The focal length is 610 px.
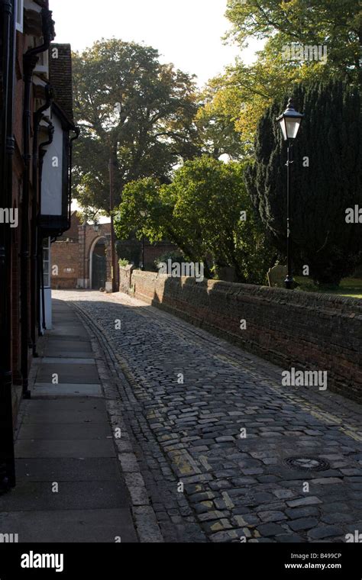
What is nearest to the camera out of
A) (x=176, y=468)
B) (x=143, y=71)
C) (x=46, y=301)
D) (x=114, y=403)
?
(x=176, y=468)

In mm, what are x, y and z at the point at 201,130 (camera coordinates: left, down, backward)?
(-1423, -11251, -42969)

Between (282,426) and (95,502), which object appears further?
(282,426)

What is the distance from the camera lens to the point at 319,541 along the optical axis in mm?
4230

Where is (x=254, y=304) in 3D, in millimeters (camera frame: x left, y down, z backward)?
(-1634, 330, -13547)

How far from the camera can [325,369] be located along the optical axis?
32.2 ft

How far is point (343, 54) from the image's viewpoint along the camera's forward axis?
24.4 metres

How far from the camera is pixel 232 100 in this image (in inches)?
1103

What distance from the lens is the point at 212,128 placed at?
3522 cm

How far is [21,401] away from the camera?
8578 mm

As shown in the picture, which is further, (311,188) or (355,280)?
(355,280)

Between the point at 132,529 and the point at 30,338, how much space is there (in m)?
8.30

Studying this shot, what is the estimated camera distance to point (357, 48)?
24.2 m

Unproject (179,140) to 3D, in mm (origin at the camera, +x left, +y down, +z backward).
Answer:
(142, -11072, -45312)

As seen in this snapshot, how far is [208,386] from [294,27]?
805 inches

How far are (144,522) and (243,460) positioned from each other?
169 centimetres

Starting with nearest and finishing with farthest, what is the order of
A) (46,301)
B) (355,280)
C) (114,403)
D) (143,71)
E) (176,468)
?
1. (176,468)
2. (114,403)
3. (46,301)
4. (355,280)
5. (143,71)

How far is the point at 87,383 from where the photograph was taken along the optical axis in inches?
401

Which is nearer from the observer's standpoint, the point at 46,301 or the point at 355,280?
the point at 46,301

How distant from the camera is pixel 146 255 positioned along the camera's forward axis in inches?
1766

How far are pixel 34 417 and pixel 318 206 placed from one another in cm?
1322

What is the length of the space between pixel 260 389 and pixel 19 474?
4.94m

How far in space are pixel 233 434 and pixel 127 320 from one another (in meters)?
14.9
